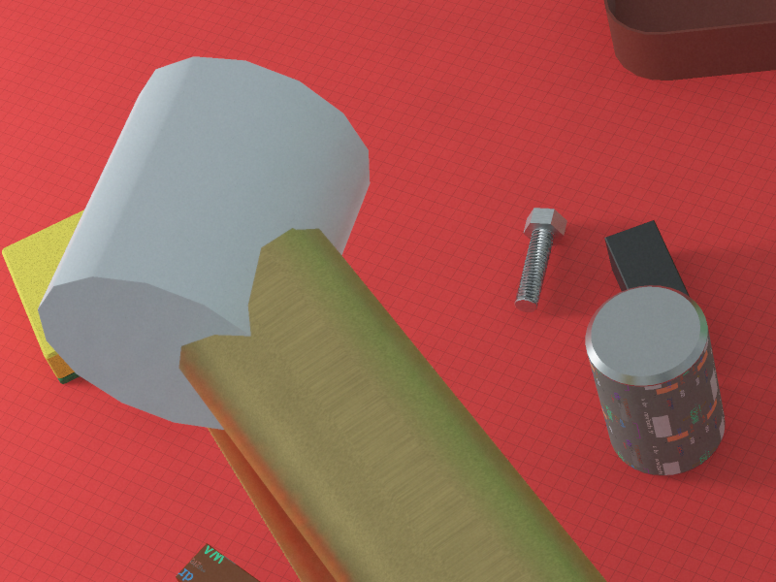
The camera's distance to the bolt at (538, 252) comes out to 149 centimetres.
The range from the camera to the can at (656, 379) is 130 centimetres.
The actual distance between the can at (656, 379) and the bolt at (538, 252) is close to 21 centimetres.
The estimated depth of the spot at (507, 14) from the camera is 166 centimetres.
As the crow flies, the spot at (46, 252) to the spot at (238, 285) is 71 centimetres.
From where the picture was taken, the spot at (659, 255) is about 144 centimetres away.
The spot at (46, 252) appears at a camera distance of 157 centimetres.
